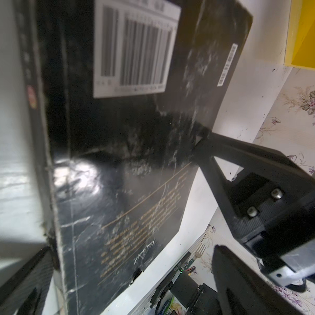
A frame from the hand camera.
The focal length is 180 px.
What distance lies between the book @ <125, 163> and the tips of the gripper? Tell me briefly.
Distance is 4.7 cm.

